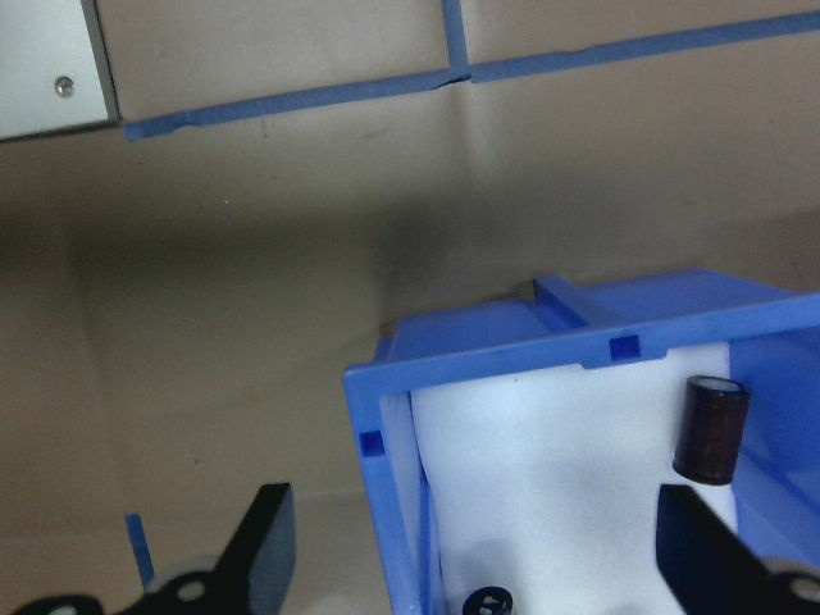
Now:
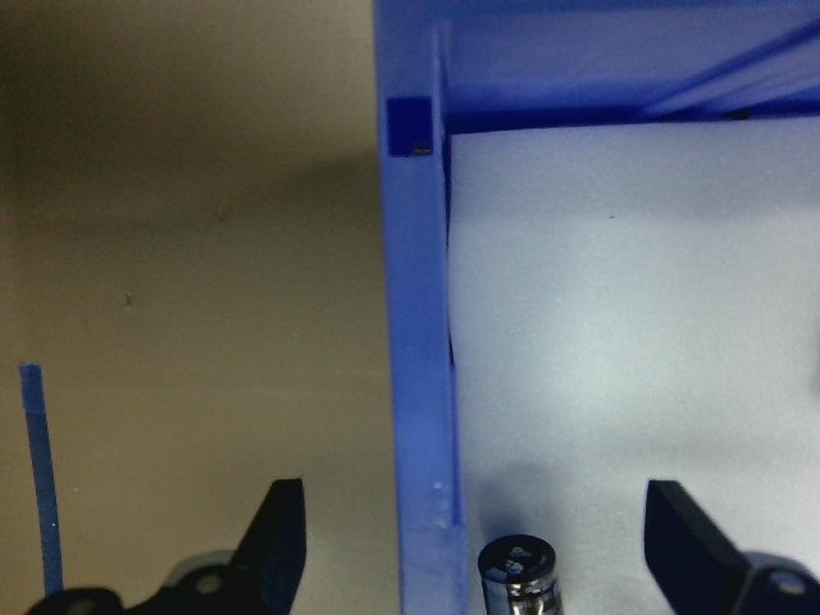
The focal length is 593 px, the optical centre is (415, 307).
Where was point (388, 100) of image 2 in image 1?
[360, 434]
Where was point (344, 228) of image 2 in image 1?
[339, 394]
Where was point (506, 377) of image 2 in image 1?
[464, 484]
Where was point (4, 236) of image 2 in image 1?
[102, 430]
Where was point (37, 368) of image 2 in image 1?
[137, 515]
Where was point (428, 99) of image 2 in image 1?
[380, 431]
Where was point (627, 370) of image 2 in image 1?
[544, 468]
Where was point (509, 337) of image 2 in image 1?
[462, 458]
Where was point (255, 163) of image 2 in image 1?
[272, 359]
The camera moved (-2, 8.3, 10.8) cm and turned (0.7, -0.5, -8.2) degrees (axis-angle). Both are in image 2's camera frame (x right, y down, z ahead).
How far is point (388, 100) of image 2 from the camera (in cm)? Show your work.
In image 1: (360, 434)
Lens distortion: small
With the camera's turn undone = (360, 434) rotated by (-0.7, 0.5, 8.2) degrees = (347, 433)
Shift in y = 433 − 100 = 333 px
Pixels from centre = 433 − 307 = 126 px
Depth = (focal length × move down − pixels from centre × move ahead) / shift = (593 × 8.3 − 126 × 10.8) / 333 = (4921.9 − 1360.8) / 333 = 3561.1 / 333 = 10.7 cm
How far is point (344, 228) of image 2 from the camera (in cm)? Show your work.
In image 1: (339, 394)
Lens distortion: small
With the camera's turn undone = (339, 394) rotated by (-0.7, 0.5, 8.2) degrees = (332, 390)
Shift in y = 390 − 228 = 162 px
Pixels from centre = 390 − 307 = 83 px
Depth = (focal length × move down − pixels from centre × move ahead) / shift = (593 × 8.3 − 83 × 10.8) / 162 = (4921.9 − 896.4) / 162 = 4025.5 / 162 = 24.8 cm
